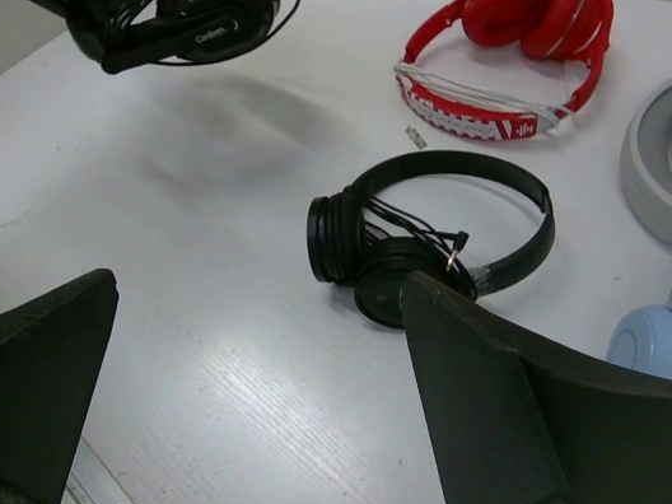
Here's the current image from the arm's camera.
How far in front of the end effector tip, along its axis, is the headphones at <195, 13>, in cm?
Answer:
27.2
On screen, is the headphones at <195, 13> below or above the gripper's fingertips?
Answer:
above
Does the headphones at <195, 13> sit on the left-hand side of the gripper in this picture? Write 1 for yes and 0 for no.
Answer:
1
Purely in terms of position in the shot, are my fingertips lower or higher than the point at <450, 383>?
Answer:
higher
